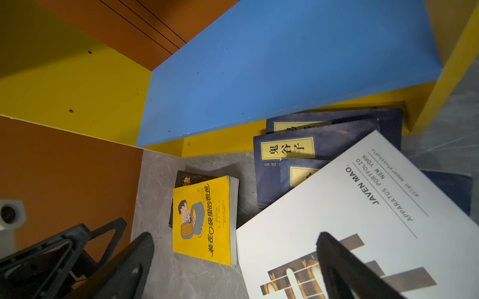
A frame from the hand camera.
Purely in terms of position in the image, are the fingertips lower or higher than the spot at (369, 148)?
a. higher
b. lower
b

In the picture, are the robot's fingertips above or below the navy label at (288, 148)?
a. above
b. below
b

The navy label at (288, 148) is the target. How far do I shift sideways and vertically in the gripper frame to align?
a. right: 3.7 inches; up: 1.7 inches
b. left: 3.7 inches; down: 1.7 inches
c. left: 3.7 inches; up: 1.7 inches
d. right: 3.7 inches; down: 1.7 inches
d

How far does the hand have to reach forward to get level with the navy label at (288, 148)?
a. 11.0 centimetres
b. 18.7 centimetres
b

